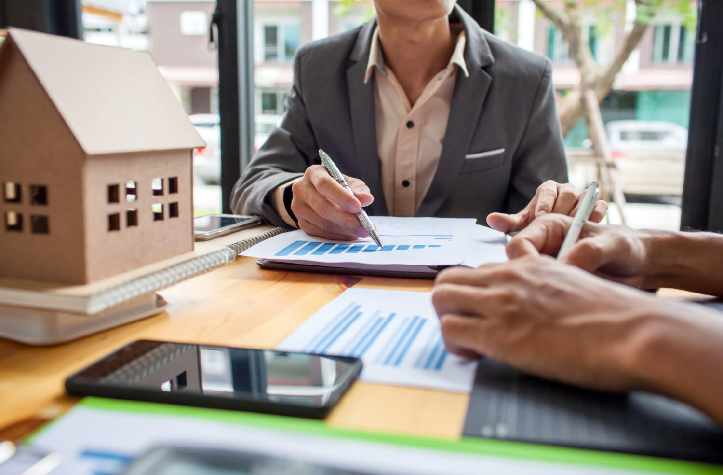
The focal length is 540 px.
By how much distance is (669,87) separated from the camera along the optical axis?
1.94 m

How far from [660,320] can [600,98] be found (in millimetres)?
2256

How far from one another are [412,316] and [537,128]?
0.94m

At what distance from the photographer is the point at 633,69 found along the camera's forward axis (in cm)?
229

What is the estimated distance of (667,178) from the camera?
2.09 meters

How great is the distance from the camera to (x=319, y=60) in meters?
1.49

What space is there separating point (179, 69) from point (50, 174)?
2219 mm

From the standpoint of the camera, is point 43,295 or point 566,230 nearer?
point 43,295

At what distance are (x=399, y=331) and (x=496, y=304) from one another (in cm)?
13

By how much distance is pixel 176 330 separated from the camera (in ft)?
1.84

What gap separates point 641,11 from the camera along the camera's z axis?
215cm

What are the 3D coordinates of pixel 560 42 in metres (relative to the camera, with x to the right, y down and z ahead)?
(0.89, -0.87, 2.40)

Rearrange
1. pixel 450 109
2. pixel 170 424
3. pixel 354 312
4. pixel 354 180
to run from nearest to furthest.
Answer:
pixel 170 424 < pixel 354 312 < pixel 354 180 < pixel 450 109

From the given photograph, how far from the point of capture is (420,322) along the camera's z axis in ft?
1.84

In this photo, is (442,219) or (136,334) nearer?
(136,334)

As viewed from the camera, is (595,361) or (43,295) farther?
(43,295)

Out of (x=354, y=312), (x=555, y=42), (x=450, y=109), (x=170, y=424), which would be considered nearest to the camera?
(x=170, y=424)

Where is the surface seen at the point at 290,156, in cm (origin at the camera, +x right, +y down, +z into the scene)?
(-18, -21, 137)

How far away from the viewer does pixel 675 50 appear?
199cm

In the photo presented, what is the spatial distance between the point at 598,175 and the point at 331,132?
1.69m

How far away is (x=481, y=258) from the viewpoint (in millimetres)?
779

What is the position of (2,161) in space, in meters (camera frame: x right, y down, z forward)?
(-0.34, -0.07, 0.51)

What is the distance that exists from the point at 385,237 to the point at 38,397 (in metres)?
0.59
